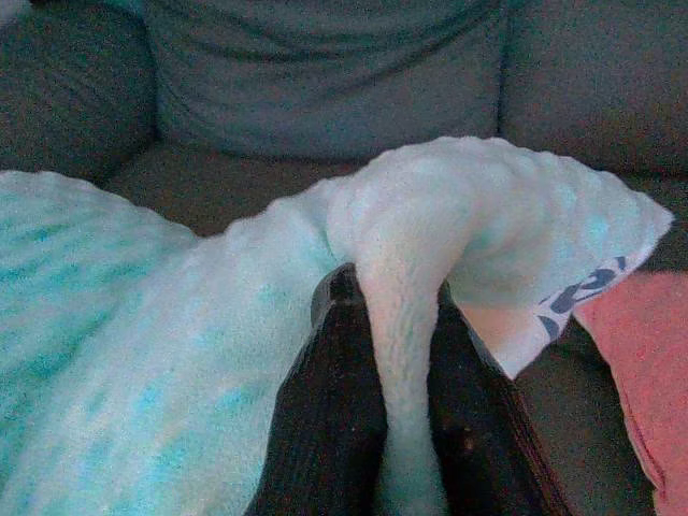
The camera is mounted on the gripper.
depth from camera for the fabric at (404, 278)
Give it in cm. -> 7
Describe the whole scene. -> A black gripper is pinching a pale, bumpy cloth with turquoise tints, lifting part of it into a fold. Behind it is a dark grey sofa, and a piece of pink fabric lies at the right.
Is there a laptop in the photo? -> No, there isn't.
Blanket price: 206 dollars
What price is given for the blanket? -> The blanket's price is given as 206 dollars.
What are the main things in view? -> A pale blanket or towel, black gripper fingers, a sofa, and pink fabric
